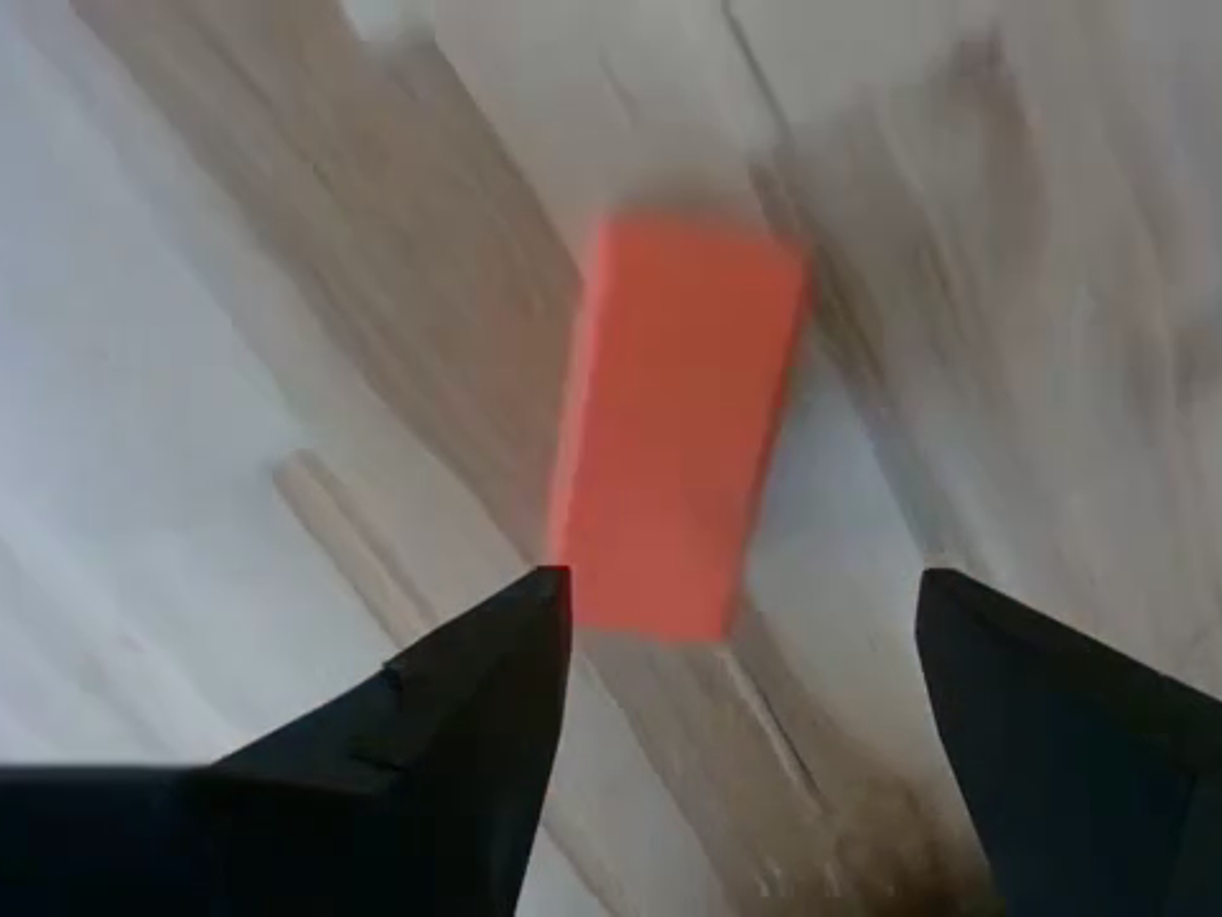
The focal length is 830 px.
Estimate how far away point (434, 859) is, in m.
0.060
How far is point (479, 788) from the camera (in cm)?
7.0
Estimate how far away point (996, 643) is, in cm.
8.6
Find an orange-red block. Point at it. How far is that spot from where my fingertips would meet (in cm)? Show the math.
Where the fingertips would meet: pixel (762, 610), depth: about 11.0 cm
Orange-red block: pixel (668, 419), depth: about 12.4 cm
Forward = object depth - fingertip depth = 12.4 - 11.0 = 1.4 cm
Right of the fingertips: about -1.3 cm
Down from the fingertips: about -2.6 cm
Total distance = sqrt(forward^2 + right^2 + down^2) = sqrt(1.4^2 + (-1.3)^2 + (-2.6)^2) = 3.2 cm
